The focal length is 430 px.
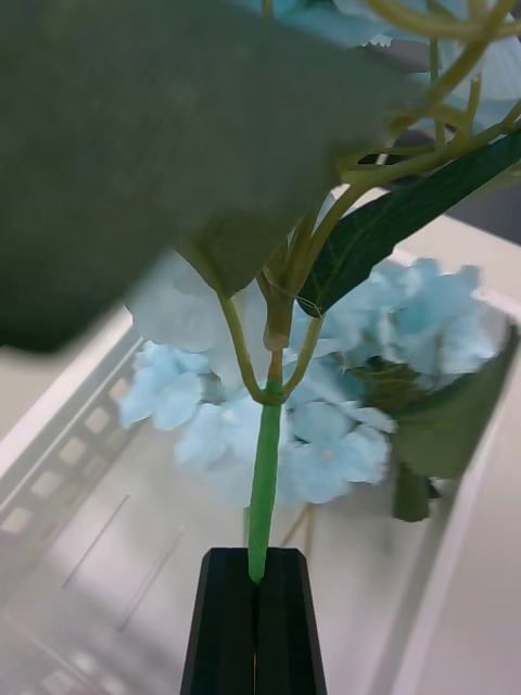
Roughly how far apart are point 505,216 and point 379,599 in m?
0.45

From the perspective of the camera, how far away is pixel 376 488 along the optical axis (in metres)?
0.34

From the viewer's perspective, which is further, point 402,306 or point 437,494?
point 437,494

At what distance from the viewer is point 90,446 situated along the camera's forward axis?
0.30 m

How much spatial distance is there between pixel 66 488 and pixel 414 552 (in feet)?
0.84

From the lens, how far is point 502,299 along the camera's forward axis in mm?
295

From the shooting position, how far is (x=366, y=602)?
299 mm

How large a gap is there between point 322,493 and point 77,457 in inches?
6.93

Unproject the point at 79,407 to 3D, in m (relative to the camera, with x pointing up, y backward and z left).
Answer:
(-0.038, -0.268, 0.113)

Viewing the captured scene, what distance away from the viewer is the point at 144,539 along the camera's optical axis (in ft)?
1.02

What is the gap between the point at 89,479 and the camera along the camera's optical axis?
31.8 centimetres

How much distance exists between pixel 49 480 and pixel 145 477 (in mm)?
78

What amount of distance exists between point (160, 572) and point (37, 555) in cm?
8.6

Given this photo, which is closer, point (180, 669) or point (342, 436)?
point (342, 436)

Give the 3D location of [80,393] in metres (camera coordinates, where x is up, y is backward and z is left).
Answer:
(-0.029, -0.265, 0.110)

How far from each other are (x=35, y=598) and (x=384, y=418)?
0.26 metres

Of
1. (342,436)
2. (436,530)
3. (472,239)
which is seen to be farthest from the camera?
(472,239)

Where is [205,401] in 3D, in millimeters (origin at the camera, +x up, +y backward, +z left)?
(-30, -238, 29)

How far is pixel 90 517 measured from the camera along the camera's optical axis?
316 mm

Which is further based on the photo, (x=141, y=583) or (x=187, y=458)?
(x=141, y=583)

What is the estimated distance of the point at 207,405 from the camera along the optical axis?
9.01 inches

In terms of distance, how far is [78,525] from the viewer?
1.027 ft

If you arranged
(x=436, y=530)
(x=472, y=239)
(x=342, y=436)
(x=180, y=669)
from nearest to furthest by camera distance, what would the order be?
(x=342, y=436), (x=180, y=669), (x=436, y=530), (x=472, y=239)
